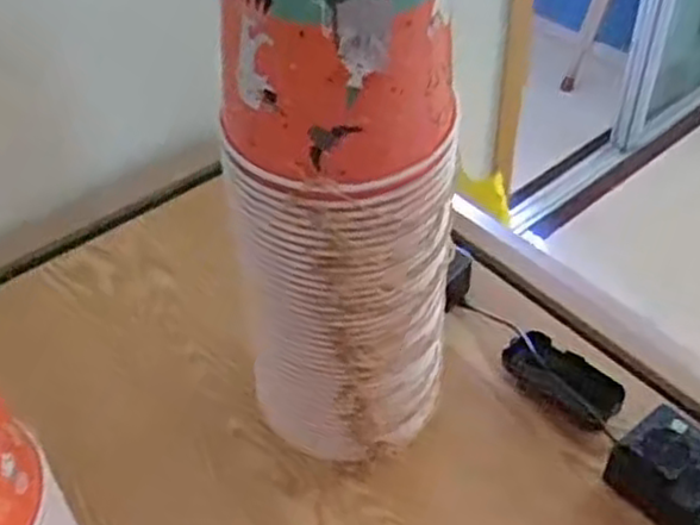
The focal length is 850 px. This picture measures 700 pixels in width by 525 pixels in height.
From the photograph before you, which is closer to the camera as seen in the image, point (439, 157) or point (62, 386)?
point (439, 157)

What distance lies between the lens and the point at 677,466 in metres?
0.670

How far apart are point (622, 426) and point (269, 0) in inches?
19.12

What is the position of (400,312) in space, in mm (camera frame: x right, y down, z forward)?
(36, 35, 605)

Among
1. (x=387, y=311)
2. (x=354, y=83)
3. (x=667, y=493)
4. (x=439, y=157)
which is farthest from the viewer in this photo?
(x=667, y=493)

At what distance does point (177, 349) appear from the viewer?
82.1cm

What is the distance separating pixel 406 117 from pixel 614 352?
402mm

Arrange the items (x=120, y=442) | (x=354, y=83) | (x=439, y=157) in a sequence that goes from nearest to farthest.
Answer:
(x=354, y=83), (x=439, y=157), (x=120, y=442)

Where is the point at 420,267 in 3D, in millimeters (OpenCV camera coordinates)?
(49, 3, 592)

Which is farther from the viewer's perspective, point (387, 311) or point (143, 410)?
point (143, 410)

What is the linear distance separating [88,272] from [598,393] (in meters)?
0.530

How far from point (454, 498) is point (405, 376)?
0.115 meters

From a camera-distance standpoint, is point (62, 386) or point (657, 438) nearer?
point (657, 438)

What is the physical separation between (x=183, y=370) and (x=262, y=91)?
0.394 meters

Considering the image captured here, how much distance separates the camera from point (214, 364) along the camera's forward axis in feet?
2.621

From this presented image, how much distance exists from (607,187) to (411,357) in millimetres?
1722

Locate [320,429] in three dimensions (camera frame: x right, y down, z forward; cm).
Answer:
(-2.6, 14.4, 73.7)

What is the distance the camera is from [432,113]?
512mm

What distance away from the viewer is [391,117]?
48.8cm

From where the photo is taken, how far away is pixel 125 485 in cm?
73.3

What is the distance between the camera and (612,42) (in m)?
2.450

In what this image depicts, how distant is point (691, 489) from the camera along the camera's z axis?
26.18 inches

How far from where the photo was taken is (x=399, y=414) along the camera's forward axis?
0.683m
